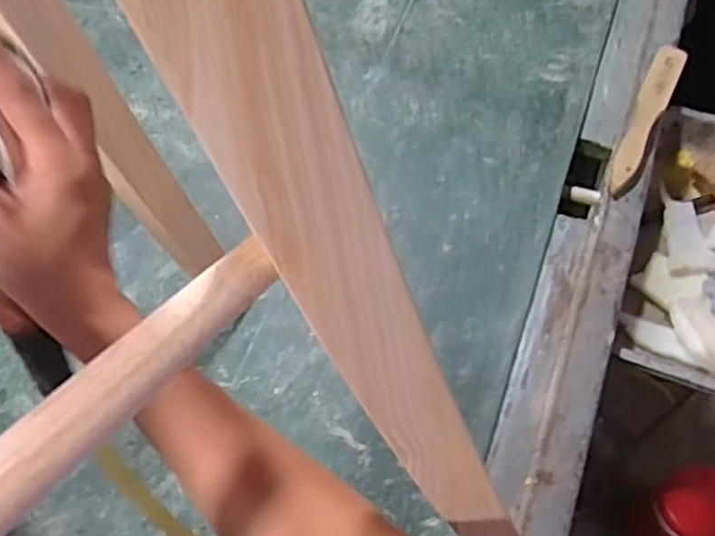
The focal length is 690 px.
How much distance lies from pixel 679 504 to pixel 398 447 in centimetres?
87.8

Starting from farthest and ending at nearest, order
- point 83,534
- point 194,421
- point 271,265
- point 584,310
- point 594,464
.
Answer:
1. point 594,464
2. point 584,310
3. point 83,534
4. point 194,421
5. point 271,265

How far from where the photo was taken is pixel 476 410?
0.647 m

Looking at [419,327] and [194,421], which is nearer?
[419,327]

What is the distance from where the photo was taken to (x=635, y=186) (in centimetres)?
74.8

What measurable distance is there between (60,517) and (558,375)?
0.472 m

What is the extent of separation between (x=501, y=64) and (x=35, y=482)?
73.6 centimetres

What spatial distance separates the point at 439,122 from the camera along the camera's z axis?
0.800 meters

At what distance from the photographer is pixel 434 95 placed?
0.816 m

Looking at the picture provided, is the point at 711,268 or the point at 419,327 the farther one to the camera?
the point at 711,268

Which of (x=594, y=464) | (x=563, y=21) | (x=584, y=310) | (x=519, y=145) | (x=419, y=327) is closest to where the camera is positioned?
(x=419, y=327)

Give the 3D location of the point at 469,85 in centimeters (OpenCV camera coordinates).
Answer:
(13.3, -21.4, 81.8)

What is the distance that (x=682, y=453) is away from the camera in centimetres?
133.4

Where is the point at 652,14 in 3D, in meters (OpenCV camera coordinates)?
(0.368, -0.313, 0.855)

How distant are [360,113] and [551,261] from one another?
277 mm

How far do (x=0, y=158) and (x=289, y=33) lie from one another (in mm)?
191

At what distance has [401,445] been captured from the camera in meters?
0.346

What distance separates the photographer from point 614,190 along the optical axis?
737 mm

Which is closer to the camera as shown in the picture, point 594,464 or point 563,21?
point 563,21

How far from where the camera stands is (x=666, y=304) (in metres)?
0.754

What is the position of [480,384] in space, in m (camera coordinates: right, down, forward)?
(0.119, 0.112, 0.655)

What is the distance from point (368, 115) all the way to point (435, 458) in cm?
52.4

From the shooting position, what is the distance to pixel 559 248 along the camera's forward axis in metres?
0.718
